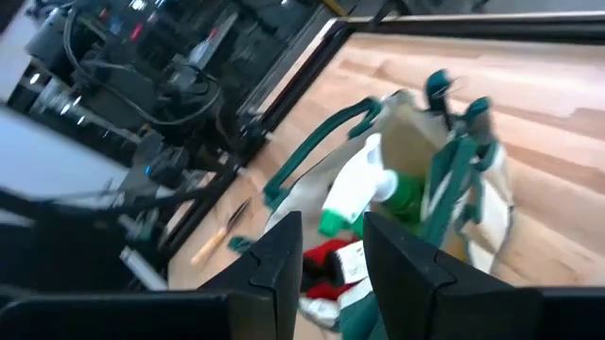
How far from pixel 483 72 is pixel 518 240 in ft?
0.742

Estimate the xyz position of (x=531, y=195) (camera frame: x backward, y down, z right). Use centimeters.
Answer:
(-27.7, 2.3, 20.4)

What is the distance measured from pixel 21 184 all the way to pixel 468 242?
3821 millimetres

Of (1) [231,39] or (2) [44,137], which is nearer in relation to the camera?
(1) [231,39]

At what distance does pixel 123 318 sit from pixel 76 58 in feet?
1.383

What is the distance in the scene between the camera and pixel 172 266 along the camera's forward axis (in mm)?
745

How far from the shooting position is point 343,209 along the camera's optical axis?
8.01 inches

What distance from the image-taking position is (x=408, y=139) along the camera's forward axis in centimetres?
26.2

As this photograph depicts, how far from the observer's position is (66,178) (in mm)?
2999

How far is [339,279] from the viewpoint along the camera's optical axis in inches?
8.21

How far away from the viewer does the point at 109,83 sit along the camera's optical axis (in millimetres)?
340

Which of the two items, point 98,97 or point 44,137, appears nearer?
point 98,97

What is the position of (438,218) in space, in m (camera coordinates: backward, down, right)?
(-0.157, 0.025, 0.067)

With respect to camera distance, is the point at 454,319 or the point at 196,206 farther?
the point at 196,206

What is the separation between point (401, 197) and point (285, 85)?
0.599 meters

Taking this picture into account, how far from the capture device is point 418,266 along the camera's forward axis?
66mm

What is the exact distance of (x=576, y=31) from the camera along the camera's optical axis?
1.028 ft
